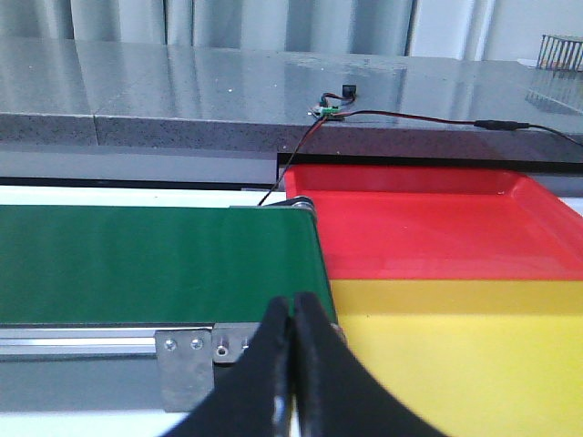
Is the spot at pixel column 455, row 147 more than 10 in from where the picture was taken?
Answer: yep
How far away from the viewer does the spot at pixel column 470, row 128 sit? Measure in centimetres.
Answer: 56.1 cm
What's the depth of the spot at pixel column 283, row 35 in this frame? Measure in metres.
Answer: 1.065 m
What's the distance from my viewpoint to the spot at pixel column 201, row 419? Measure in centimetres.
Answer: 6.5 cm
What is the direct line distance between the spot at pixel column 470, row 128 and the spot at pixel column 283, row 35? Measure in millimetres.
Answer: 642 mm
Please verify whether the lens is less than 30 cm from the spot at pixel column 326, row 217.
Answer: nope
